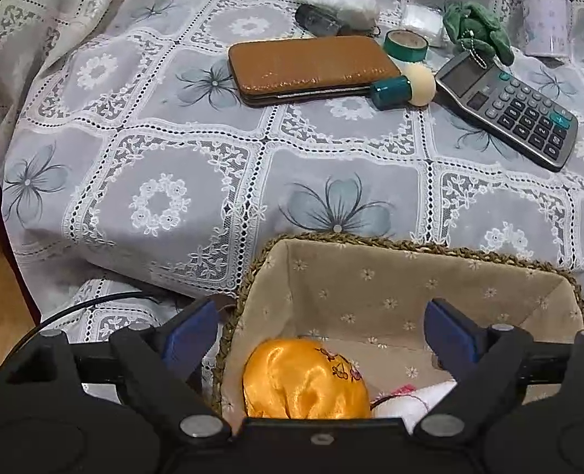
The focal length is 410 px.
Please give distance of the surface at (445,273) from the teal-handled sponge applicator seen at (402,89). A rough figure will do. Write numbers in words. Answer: sixteen centimetres
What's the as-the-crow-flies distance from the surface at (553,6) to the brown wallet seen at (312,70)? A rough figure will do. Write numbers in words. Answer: thirty-four centimetres
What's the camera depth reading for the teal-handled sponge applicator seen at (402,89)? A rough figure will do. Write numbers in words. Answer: thirty-one centimetres
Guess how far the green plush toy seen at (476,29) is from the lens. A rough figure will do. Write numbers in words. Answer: thirty-six centimetres
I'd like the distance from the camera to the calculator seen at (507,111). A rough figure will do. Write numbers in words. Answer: thirty-two centimetres
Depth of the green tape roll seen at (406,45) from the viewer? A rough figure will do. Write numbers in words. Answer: thirty-seven centimetres
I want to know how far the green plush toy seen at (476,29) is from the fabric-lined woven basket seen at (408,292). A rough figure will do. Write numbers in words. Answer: twenty-nine centimetres
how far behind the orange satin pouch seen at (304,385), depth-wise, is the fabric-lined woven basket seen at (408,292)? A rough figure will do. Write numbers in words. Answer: seven centimetres
